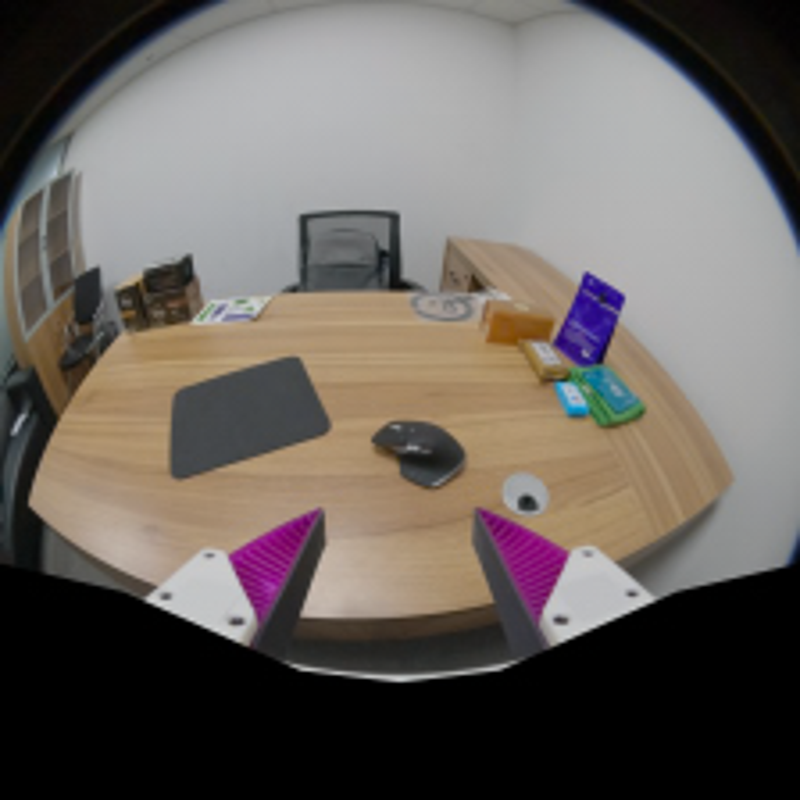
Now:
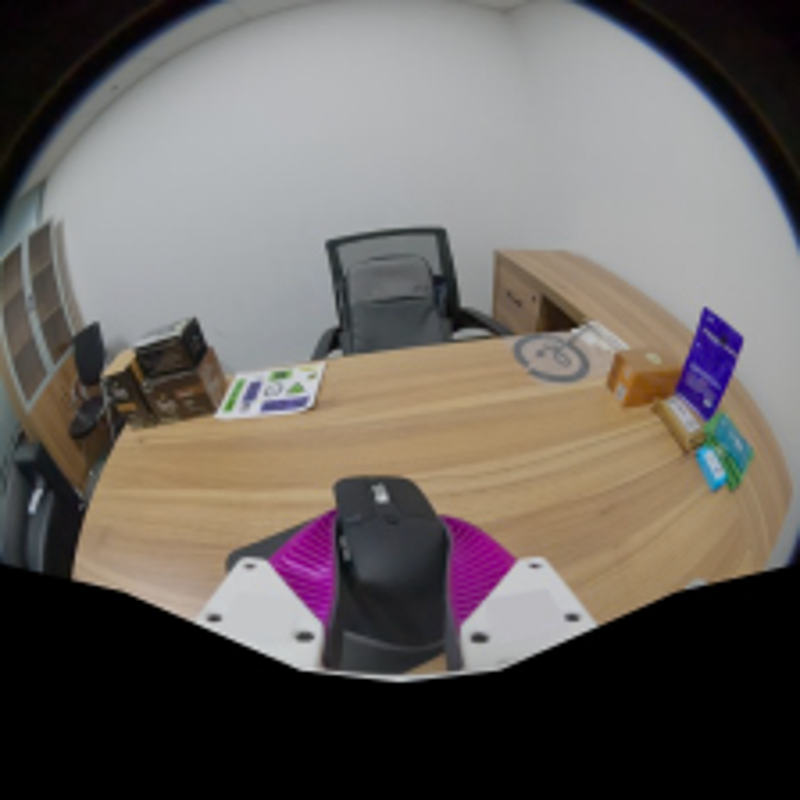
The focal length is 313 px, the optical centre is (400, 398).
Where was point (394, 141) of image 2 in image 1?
[378, 136]
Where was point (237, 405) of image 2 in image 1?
[207, 317]
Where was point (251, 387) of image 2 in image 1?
[219, 308]
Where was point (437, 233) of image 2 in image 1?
[391, 217]
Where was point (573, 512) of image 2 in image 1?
[404, 388]
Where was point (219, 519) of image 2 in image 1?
[177, 374]
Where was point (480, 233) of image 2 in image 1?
[443, 224]
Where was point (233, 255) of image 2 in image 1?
[226, 220]
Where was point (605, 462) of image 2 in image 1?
[448, 368]
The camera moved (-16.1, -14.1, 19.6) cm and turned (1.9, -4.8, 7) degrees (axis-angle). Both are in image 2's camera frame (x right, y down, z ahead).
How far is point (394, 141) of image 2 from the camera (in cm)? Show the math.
Match in image 1: (378, 136)
Lens distortion: too large to triangulate
Estimated depth ≈ 112.7 cm
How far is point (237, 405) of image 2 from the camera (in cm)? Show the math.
Match in image 1: (207, 317)
Lens distortion: too large to triangulate
Estimated depth ≈ 52.8 cm
